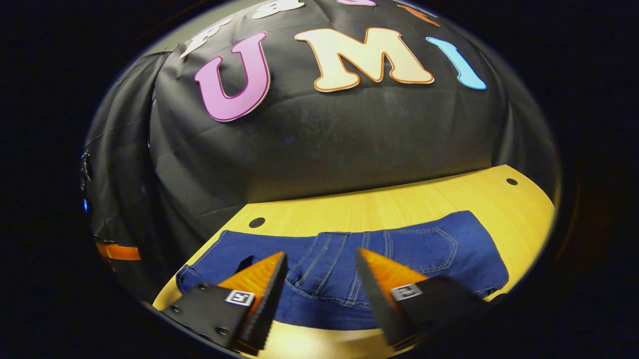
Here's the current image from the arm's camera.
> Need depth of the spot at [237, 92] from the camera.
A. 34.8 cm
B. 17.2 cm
A.
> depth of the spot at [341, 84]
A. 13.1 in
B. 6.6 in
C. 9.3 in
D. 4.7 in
A.
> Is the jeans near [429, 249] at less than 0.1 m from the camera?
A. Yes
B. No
B.
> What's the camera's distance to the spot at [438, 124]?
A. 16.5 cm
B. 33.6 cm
B.
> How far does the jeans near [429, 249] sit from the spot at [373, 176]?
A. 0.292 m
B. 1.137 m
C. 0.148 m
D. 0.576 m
A.
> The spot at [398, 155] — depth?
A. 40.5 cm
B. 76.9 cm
A.
